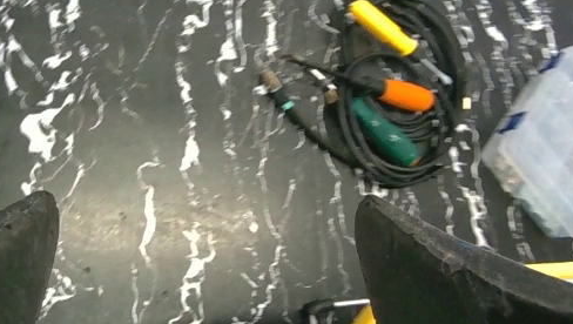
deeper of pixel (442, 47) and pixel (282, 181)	pixel (442, 47)
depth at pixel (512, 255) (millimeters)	585
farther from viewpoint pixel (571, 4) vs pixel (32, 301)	pixel (571, 4)
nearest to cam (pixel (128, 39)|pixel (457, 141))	pixel (128, 39)
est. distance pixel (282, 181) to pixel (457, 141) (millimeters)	226
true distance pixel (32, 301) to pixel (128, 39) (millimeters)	345
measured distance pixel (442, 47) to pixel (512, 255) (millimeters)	239
